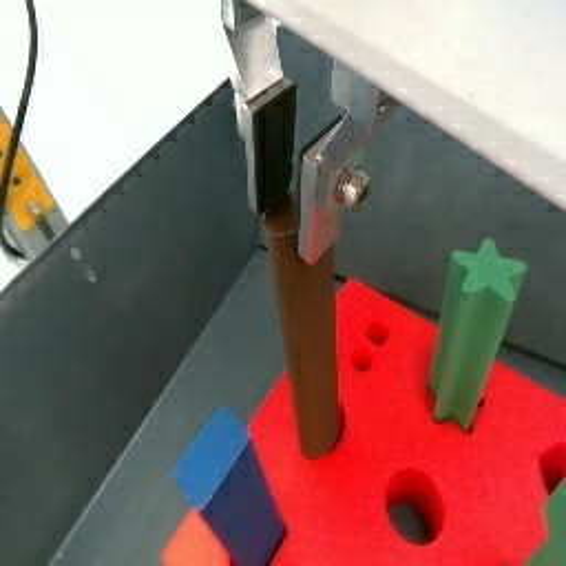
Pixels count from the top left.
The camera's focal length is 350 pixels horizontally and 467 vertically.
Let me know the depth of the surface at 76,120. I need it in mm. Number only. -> 355
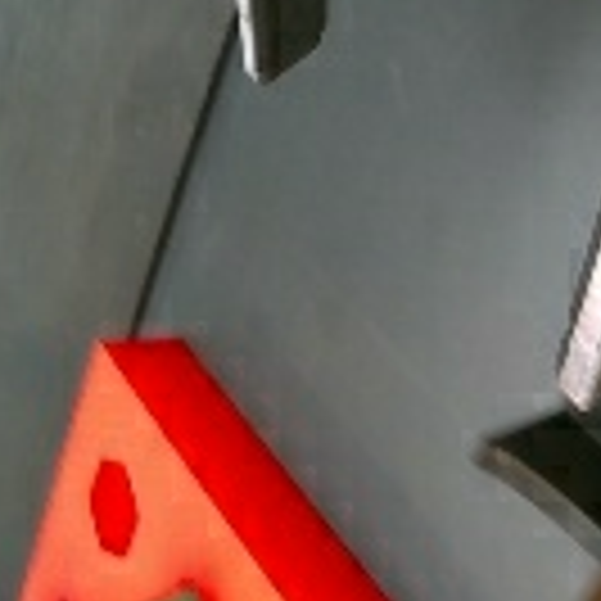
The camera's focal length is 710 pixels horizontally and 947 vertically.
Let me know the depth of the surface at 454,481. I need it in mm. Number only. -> 281
